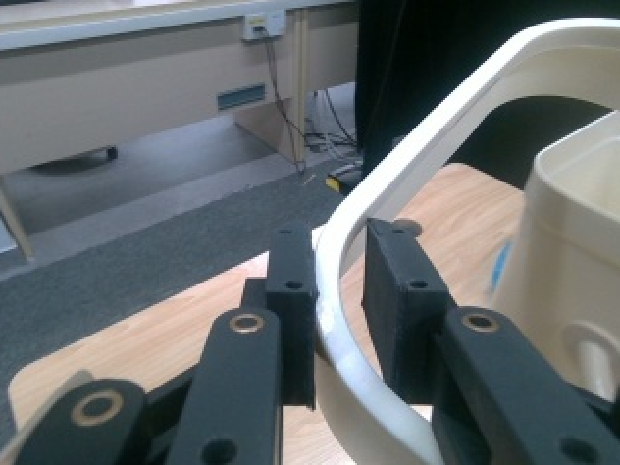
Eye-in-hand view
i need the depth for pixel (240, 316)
2.8 in

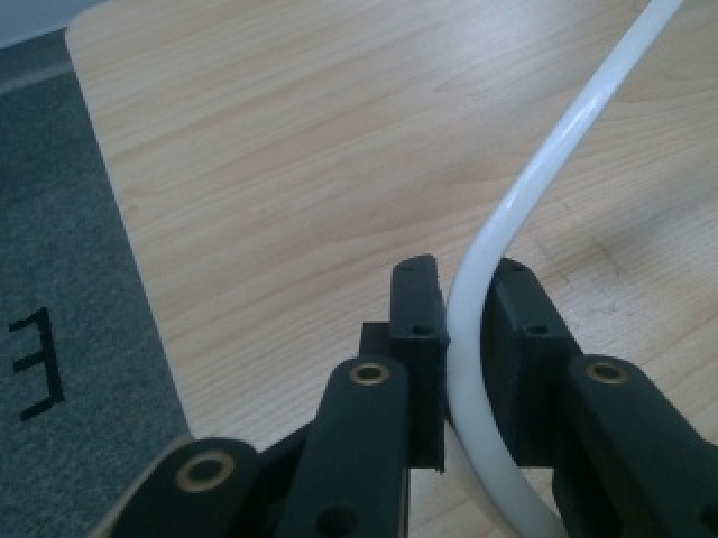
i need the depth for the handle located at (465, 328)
3.4 in

